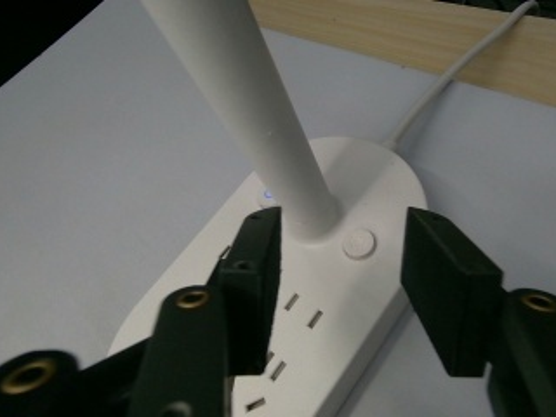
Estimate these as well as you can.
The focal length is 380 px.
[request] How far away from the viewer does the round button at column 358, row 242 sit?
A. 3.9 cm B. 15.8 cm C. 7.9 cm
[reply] B
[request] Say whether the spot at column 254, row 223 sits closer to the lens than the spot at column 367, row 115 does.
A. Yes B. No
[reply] A
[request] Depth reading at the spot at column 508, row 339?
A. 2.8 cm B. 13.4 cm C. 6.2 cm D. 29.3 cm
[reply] C
